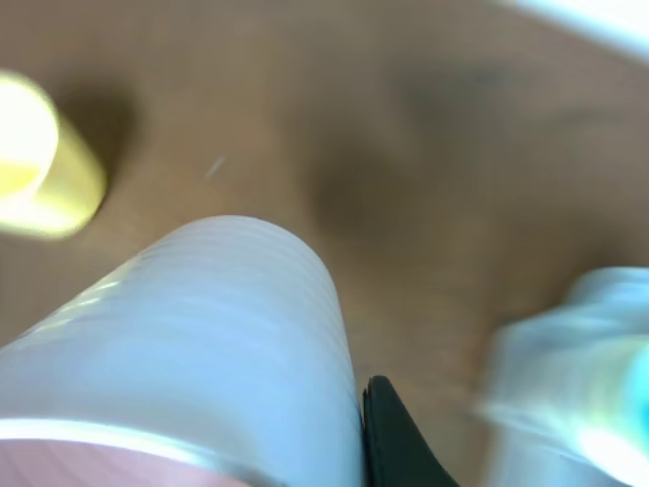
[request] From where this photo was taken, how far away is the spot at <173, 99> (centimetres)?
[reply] 33.7
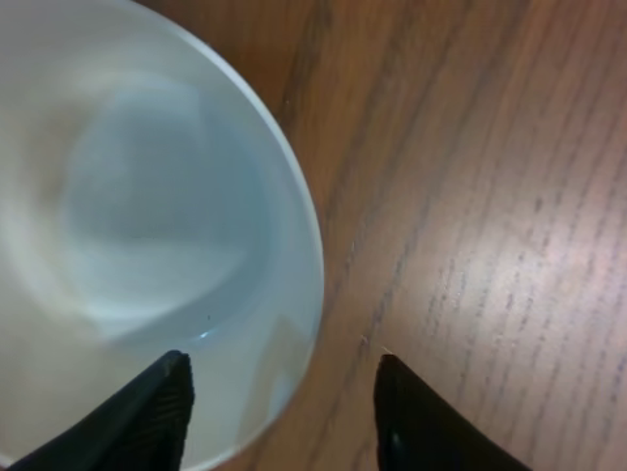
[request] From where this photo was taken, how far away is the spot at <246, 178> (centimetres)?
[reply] 13.1
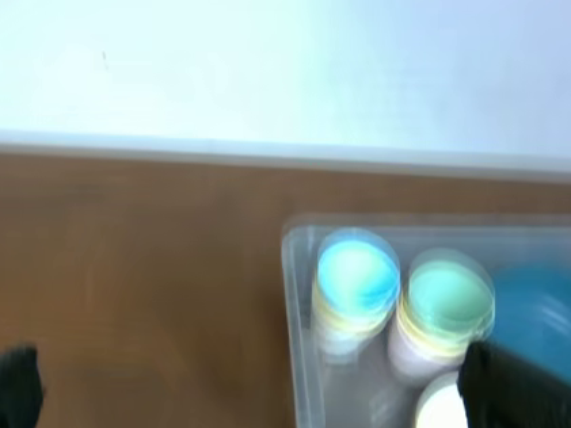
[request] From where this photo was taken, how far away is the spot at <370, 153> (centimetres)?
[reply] 70.5
